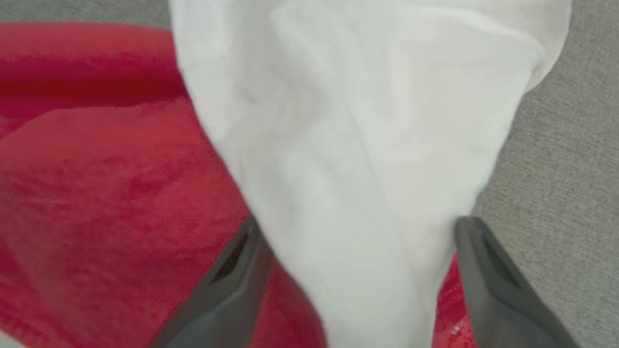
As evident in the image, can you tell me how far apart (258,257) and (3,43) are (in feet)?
0.29

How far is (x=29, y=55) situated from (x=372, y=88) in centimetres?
8.9

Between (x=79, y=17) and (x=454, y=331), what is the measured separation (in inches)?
7.49

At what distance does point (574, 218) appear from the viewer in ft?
0.55

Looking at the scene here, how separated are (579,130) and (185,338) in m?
0.18

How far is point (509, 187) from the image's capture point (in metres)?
0.17

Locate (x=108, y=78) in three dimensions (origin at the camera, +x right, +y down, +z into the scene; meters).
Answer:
(-0.054, -0.026, 0.122)

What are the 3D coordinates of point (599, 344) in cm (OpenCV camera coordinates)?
(10.8, 6.4, 15.0)

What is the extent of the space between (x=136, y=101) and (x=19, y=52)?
0.03 m

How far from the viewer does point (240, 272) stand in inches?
3.38

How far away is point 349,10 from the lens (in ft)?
0.36

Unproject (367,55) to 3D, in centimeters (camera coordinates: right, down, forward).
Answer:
(1.5, -3.0, 11.0)

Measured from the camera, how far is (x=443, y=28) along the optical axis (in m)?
0.12

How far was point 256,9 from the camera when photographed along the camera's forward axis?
106 millimetres

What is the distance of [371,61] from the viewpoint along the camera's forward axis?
0.11 metres

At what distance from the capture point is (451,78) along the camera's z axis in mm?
118

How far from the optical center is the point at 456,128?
116 millimetres

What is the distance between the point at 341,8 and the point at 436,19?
0.099 feet
